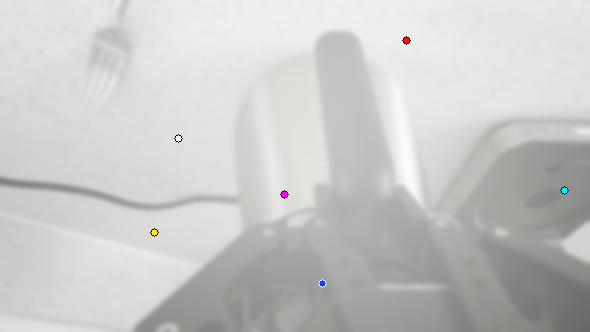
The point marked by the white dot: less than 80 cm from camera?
Yes.
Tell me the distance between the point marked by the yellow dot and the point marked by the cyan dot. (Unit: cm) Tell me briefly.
~48 cm
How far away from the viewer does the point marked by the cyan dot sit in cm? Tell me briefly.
It's 37 cm away.
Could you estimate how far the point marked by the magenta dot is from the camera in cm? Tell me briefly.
The depth is 18 cm.
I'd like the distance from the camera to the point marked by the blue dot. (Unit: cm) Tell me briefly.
About 10 cm.
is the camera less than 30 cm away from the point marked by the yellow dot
No.
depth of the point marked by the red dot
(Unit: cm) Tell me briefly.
The camera is 27 cm from the point marked by the red dot.
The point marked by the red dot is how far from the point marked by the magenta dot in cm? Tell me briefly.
Looks like 17 cm.
